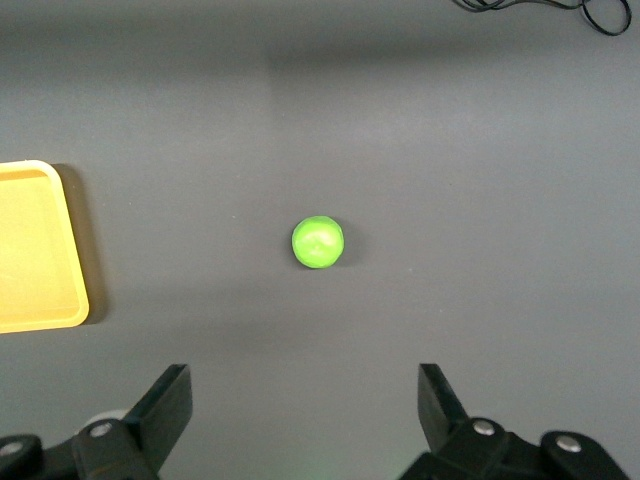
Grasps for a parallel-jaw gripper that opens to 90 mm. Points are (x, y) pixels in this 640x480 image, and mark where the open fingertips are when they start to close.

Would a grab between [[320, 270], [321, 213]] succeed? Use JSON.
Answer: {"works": true}

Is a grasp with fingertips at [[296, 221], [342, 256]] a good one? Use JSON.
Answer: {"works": true}

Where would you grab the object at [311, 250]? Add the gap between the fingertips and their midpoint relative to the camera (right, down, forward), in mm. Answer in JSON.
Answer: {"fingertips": [[287, 236], [347, 245]], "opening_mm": 90, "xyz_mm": [-7, -1, 577]}

